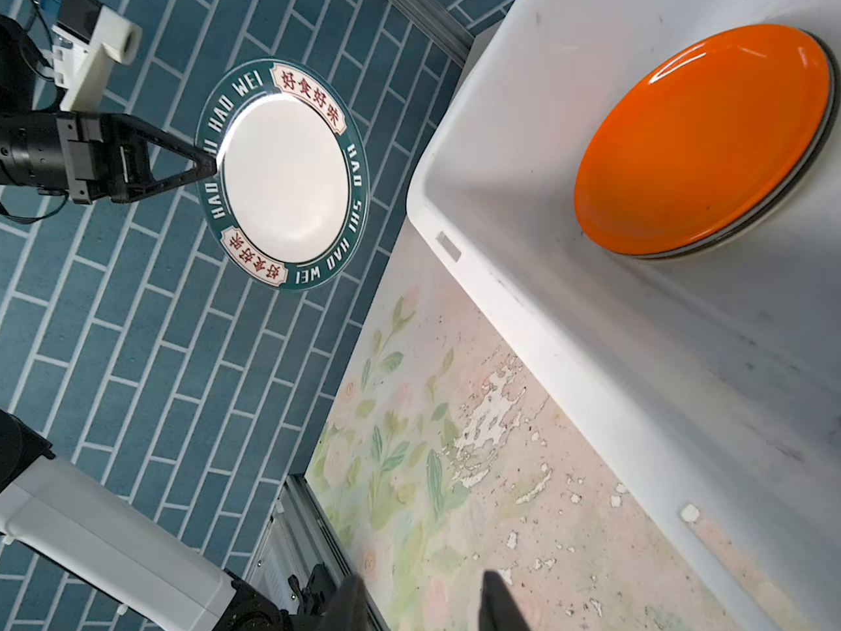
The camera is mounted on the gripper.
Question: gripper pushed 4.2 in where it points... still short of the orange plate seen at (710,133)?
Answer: Yes.

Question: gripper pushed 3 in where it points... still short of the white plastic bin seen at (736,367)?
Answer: Yes.

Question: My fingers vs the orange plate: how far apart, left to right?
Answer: Centering the tool tip on the orange plate calls for a sideways translation of 7.7 in to the right.

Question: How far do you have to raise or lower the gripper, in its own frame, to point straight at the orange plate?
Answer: In the wrist view, the vertical jog that puts the tool tip in line with the orange plate is 2.9 in up.

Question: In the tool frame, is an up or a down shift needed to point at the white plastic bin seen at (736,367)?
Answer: In the end effector's frame, pointing straight at the white plastic bin seen at (736,367) requires the gripper to move down.

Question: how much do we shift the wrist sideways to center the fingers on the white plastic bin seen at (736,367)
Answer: Seen from the wrist camera, the white plastic bin seen at (736,367) is offset from the fingertips by 7.4 in to the right.

